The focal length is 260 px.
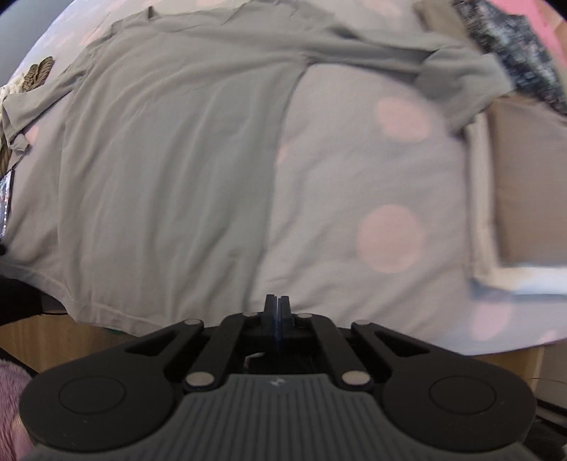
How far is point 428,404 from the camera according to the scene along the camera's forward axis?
0.043m

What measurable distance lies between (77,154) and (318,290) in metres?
0.382

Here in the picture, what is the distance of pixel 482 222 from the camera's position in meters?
0.222

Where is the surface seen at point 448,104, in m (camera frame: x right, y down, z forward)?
(0.231, -0.184, 0.273)

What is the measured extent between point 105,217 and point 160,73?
224 mm

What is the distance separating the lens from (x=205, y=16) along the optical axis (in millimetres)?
333

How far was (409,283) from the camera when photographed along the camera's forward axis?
23.9 cm

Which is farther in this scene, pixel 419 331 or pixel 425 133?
pixel 425 133

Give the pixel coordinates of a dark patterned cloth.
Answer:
[525, 53]

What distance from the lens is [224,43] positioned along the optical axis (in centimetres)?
31.2

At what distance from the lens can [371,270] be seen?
245 millimetres

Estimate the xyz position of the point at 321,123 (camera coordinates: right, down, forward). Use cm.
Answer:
(4.7, -12.9, 27.6)

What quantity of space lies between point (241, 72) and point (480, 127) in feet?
1.000

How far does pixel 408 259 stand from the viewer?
0.244m

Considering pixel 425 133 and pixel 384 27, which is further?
pixel 384 27

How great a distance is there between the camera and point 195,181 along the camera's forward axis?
0.271 meters

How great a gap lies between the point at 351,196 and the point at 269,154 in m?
0.096

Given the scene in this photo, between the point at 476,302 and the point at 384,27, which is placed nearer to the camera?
the point at 476,302
